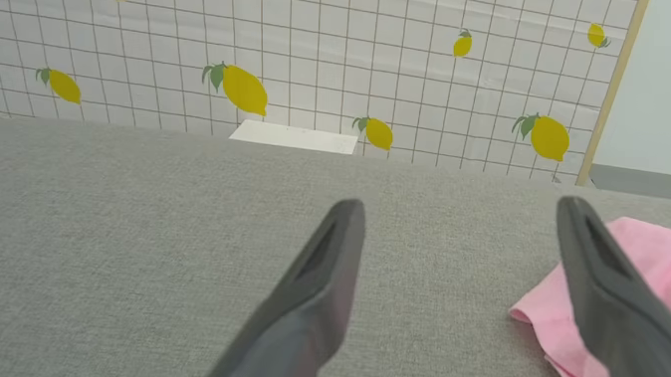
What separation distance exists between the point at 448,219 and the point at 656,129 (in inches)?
35.60

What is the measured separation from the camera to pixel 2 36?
3.229 feet

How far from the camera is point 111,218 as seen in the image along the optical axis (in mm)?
338

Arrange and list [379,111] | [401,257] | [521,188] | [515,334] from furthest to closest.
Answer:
1. [379,111]
2. [521,188]
3. [401,257]
4. [515,334]

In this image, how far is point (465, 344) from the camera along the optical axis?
248 mm

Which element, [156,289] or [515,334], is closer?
[515,334]

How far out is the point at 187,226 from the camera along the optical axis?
330 mm

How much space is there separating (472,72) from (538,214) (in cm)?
54.4

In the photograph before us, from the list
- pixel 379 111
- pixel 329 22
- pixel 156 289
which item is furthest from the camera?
pixel 379 111

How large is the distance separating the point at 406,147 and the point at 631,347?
89.5 centimetres

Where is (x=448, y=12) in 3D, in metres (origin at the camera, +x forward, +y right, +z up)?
(0.804, 0.192, 0.306)

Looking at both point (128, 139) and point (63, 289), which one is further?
point (128, 139)

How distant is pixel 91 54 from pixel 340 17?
1.526 feet

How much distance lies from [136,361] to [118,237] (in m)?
0.099

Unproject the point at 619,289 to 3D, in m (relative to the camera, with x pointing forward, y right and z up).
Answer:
(0.070, 0.045, -0.016)

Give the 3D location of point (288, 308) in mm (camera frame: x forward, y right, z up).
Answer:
(81, -7, -19)

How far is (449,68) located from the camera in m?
0.852

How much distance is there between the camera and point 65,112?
1032 mm

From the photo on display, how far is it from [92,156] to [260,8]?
539 millimetres

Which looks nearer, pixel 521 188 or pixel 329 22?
pixel 521 188

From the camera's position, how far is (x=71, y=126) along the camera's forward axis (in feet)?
1.525

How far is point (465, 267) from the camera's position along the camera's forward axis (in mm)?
300

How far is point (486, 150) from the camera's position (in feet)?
3.017
